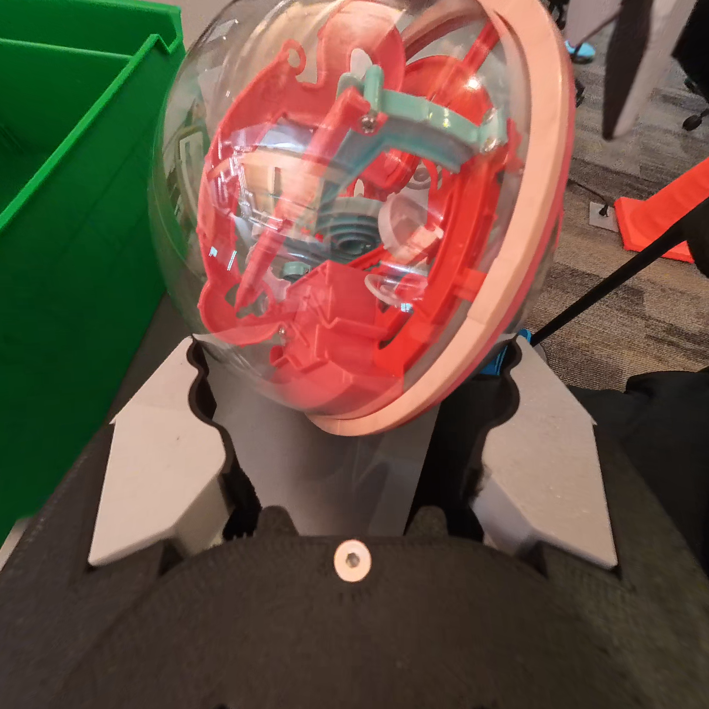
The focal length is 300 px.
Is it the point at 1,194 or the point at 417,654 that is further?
the point at 1,194

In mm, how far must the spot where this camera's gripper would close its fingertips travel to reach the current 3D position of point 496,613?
122

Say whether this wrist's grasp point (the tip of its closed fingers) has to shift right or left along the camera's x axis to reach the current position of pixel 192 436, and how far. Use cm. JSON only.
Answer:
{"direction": "left", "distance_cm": 4.1}

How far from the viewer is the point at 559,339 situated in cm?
102.9

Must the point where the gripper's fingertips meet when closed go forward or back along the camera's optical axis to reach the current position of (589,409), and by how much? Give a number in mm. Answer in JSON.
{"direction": "forward", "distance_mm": 99}

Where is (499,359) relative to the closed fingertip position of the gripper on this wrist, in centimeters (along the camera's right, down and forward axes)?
(10.9, 1.9, 7.2)

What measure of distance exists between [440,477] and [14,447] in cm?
20.8

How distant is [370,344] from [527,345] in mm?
66

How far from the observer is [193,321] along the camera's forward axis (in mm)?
102

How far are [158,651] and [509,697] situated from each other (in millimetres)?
46

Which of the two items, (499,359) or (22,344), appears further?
(499,359)

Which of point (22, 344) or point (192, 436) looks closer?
point (192, 436)

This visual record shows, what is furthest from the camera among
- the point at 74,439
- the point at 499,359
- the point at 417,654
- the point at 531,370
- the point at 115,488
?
the point at 499,359

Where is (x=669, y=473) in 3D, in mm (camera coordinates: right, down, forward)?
(213, 80, 201)

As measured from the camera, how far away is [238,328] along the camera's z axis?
93mm

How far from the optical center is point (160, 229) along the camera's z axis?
0.10 m

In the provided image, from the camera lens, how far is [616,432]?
22.8cm

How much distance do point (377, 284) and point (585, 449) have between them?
6.6 centimetres

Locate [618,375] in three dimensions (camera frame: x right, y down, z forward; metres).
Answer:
(0.876, 0.069, 0.987)

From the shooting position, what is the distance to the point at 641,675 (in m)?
0.04

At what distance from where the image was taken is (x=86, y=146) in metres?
0.13

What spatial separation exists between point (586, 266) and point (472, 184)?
1453 millimetres

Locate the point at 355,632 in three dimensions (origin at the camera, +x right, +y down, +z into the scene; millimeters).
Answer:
(0, 39, 42)

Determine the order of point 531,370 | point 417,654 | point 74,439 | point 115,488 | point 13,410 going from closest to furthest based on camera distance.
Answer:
point 417,654 → point 115,488 → point 531,370 → point 13,410 → point 74,439

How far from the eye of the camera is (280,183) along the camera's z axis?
0.255ft

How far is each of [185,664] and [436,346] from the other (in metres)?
0.07

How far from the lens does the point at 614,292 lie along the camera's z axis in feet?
3.72
